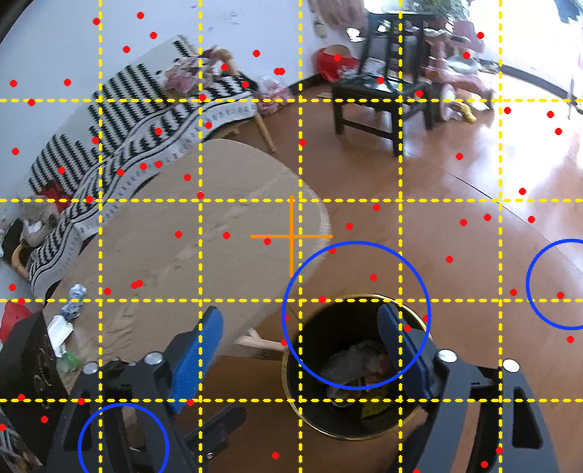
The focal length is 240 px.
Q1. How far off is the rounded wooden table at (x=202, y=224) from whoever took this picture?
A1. From the viewpoint of this photo, the rounded wooden table at (x=202, y=224) is 36 centimeters away.

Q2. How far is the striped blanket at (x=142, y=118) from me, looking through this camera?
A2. The distance from the camera to the striped blanket at (x=142, y=118) is 118 centimeters.

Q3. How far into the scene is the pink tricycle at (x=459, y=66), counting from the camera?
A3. The pink tricycle at (x=459, y=66) is at a depth of 88 centimeters.

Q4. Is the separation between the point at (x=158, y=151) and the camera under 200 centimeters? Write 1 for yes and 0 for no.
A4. 1

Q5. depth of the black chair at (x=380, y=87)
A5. The black chair at (x=380, y=87) lies at roughly 91 centimeters from the camera.

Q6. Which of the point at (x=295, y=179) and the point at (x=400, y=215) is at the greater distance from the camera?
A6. As for the point at (x=295, y=179) and the point at (x=400, y=215), the farther away is the point at (x=400, y=215).

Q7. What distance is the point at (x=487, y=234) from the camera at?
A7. In this image, the depth of the point at (x=487, y=234) is roughly 62 centimeters.

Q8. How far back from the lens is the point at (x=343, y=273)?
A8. In camera coordinates, the point at (x=343, y=273) has a depth of 74 centimeters.

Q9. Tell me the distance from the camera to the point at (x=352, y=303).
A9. The camera depth at the point at (x=352, y=303) is 42 centimeters.

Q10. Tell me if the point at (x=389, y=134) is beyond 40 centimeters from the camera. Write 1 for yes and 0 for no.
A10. 1

